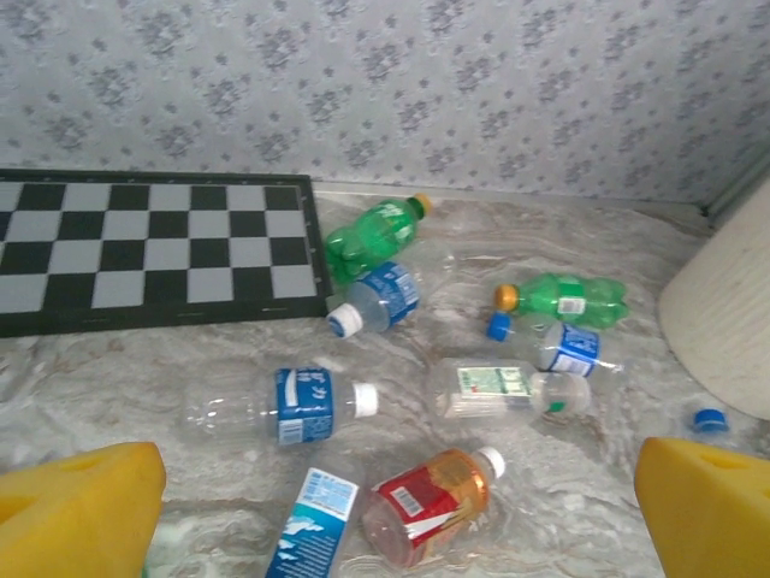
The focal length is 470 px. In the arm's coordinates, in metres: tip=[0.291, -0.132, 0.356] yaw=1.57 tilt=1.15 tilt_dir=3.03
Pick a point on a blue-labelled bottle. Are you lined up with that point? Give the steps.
Blue-labelled bottle: at (301, 406)
Going straight down, the gripper lands: below the image
Error right in the image ≈ -0.012 m
Error up in the image ≈ 0.140 m
Image right, in the arm's axes = (cos(yaw), sin(yaw)) = (cos(1.57), sin(1.57)) = (0.001, 1.000)
Image up, in the arm's axes = (-sin(yaw), cos(yaw)) = (-1.000, 0.001)
Move = error right * image right + error up * image up = -0.012 * (0.001, 1.000) + 0.140 * (-1.000, 0.001) = (-0.140, -0.012) m
Goal = tip + move = (0.291, -0.132) + (-0.140, -0.012) = (0.151, -0.144) m
Distance to move = sqrt((-0.140)^2 + (-0.012)^2) = 0.141 m
Lined up (within 0.02 m)? 0.141 >= 0.02, so no
